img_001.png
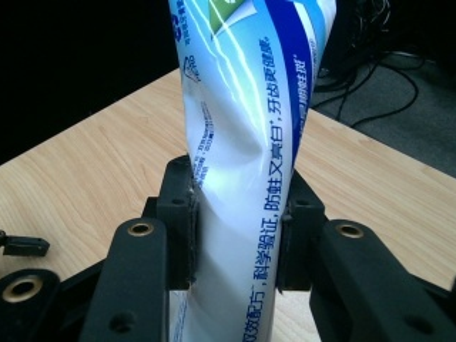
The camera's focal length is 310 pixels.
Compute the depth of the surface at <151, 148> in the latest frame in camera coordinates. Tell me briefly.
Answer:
41.0 cm from the camera.
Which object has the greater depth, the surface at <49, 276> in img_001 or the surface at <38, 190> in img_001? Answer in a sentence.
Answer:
The surface at <38, 190> in img_001 lies farther out.
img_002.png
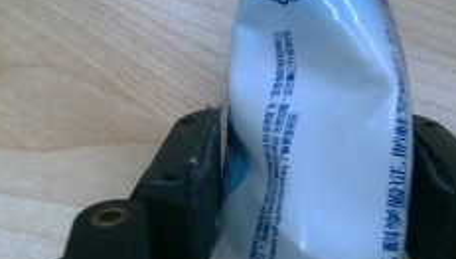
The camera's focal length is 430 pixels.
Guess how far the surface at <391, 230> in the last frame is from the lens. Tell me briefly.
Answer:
Looks like 7.0 cm.
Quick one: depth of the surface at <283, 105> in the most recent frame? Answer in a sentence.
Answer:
The surface at <283, 105> in the most recent frame sits about 8.3 cm away.
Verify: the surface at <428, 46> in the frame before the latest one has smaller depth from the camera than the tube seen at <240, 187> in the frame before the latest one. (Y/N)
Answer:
N.
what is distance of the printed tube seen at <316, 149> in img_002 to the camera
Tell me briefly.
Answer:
About 7.7 cm.
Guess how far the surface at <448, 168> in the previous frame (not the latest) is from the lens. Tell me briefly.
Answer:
Roughly 118.6 cm from the viewpoint.
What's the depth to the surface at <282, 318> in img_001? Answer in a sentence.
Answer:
I'd say 26.9 cm.
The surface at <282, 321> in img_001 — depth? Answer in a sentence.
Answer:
That's 26.8 cm.
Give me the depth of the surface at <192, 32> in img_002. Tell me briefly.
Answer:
12.3 cm.
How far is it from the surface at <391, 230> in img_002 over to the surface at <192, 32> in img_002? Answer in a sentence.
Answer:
It's about 7.8 cm.
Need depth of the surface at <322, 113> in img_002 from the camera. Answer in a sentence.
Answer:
The surface at <322, 113> in img_002 sits about 7.8 cm away.
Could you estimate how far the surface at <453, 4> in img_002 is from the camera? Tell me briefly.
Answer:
Around 11.9 cm.
